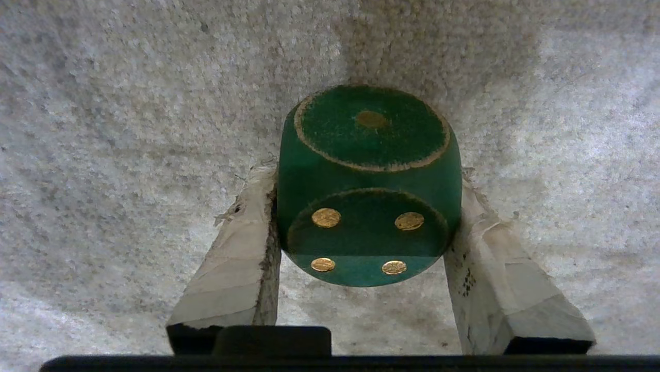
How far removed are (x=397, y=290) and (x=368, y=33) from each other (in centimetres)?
15.0

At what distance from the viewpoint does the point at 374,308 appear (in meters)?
0.217

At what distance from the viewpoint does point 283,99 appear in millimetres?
122

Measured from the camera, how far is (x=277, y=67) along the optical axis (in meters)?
0.115

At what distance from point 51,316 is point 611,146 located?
0.346 metres

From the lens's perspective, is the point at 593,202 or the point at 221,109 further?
the point at 593,202

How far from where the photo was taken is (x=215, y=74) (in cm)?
11.6

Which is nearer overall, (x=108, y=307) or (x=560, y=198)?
(x=560, y=198)

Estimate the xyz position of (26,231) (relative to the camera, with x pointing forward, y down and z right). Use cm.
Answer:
(17.4, 2.2, -16.2)

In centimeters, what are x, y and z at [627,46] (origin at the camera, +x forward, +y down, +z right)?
(10.7, -4.7, 9.7)

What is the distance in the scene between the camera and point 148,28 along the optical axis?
0.107 m

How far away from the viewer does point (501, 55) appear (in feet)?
0.361

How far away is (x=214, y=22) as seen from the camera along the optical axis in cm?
10.5

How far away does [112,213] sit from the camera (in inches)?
6.44

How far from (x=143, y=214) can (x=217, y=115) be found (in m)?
0.074

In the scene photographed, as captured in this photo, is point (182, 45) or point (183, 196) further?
point (183, 196)

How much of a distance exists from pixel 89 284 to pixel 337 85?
202 mm
